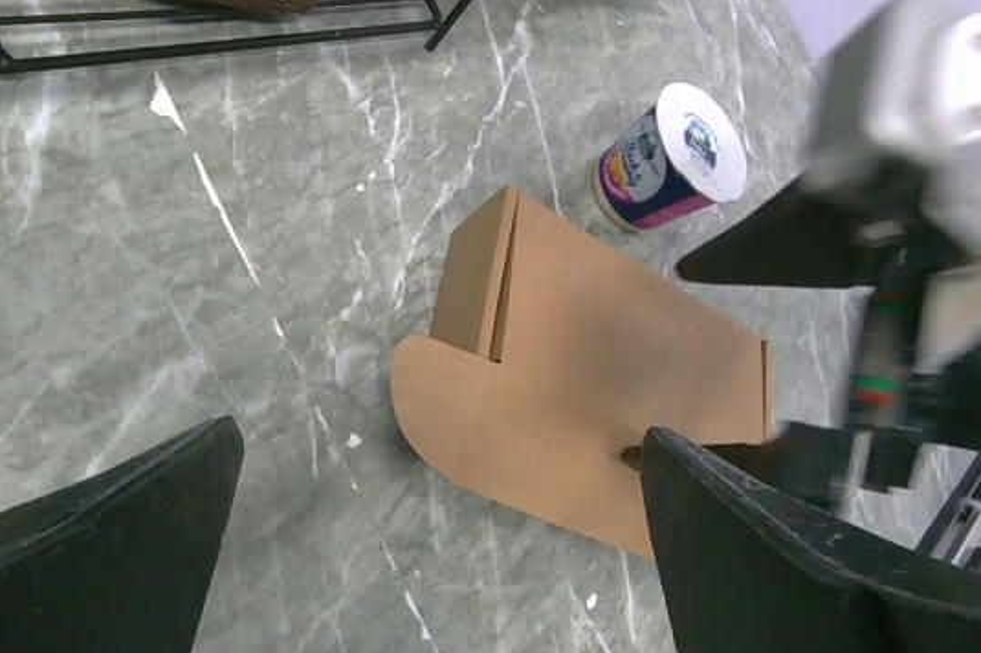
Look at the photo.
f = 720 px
Query: Which thirds line could the yogurt cup reach without crossing the centre of the frame: right or left?
Result: Right
Query: Which edge of the photo, left or right, is the yogurt cup nearer to?
Result: Right
